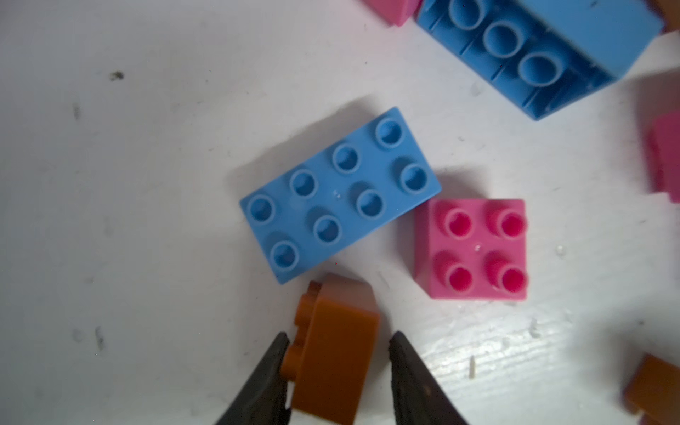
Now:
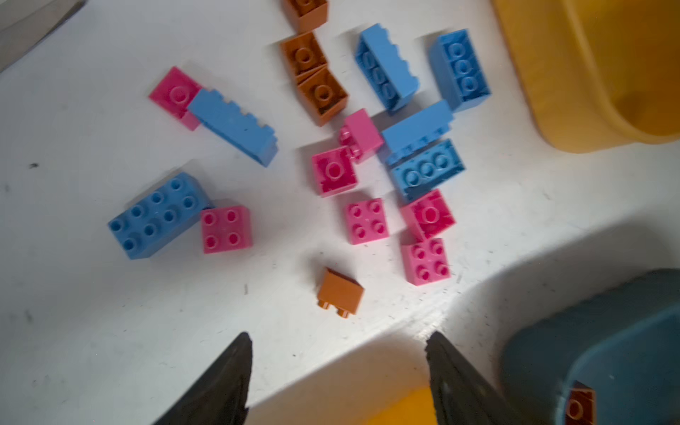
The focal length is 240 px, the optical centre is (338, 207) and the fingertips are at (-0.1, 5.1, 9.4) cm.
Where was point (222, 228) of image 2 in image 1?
[489, 250]
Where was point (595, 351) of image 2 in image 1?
out of view
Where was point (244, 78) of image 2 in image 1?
out of view
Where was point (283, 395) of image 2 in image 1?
out of view
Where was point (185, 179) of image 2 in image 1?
[405, 123]
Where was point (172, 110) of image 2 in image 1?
out of view
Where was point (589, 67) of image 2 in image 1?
out of view
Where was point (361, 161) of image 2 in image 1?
out of view
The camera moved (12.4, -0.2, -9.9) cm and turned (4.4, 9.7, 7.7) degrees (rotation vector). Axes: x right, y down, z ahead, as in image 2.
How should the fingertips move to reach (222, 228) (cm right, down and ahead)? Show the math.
Match in image 1: (489, 250)
Lens distortion: small
Corrected for the turn = (489, 250) rotated by (-4.4, -9.7, -7.7) degrees = (444, 248)
Parallax in x = 444 − 222 = 222 px
Pixels from centre = 444 − 338 = 106 px
Depth = (focal length × move right − pixels from centre × move ahead) ÷ parallax = (240 × 12.4 − 106 × (-9.9)) ÷ 222 = (2976 − (-1049.4)) ÷ 222 = 4025.4 ÷ 222 = 18.1 cm
Right of the camera = (x − centre x) × depth ÷ focal length = (222 − 338) × 18.1 ÷ 240 = -8.7 cm
Down from the camera = (y − centre y) × depth ÷ focal length = (228 − 207) × 18.1 ÷ 240 = 1.6 cm
Offset = (right, down, depth) − fingertips = (-8.7, 1.6, 18.1) − (-0.1, 5.1, 9.4) = (-8.6, -3.5, 8.7) cm
Between the fingers? no
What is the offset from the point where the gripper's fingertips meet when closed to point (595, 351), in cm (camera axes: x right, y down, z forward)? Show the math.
Match in image 1: out of view, so can't triangulate
Depth by eye ≈ 15.5 cm
Right of the camera ≈ 16.7 cm
Down from the camera ≈ 8.8 cm
Offset = (right, down, depth) − fingertips = (16.7, 8.8, 15.5) − (-0.1, 5.1, 9.4) = (16.8, 3.7, 6.1) cm
Between the fingers? no
